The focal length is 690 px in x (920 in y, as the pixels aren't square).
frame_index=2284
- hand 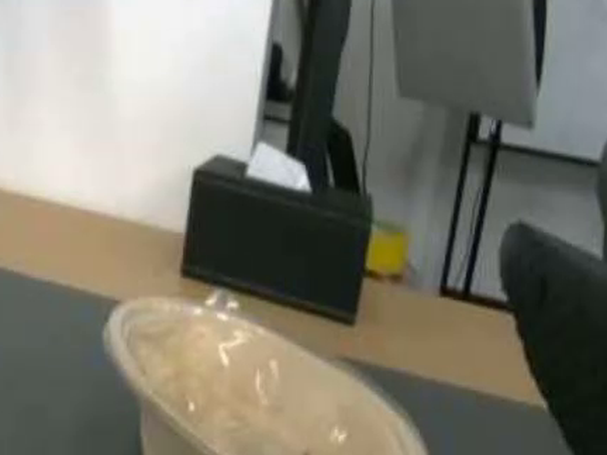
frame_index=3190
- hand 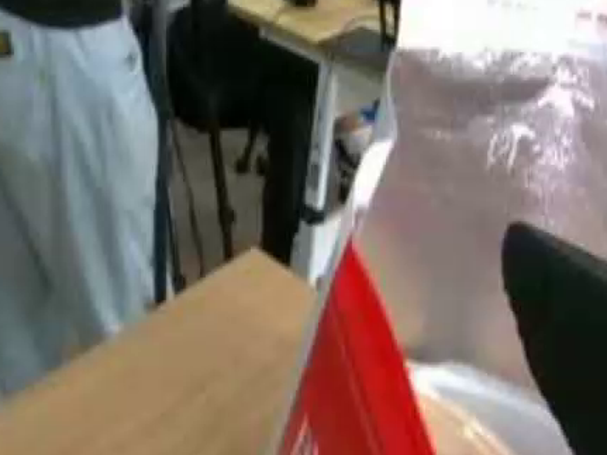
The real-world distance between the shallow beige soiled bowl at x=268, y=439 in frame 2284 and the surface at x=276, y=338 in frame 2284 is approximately 2.2 inches.
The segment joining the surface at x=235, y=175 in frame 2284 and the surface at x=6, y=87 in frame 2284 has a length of 14.4 inches.
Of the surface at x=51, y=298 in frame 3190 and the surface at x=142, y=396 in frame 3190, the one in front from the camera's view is the surface at x=142, y=396 in frame 3190.
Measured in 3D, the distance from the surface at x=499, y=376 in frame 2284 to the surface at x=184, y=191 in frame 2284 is 16.6 inches.
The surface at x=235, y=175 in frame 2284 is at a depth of 30.1 inches.
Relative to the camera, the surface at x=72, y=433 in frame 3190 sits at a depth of 24.2 inches.
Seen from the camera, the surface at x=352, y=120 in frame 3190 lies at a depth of 69.0 inches.
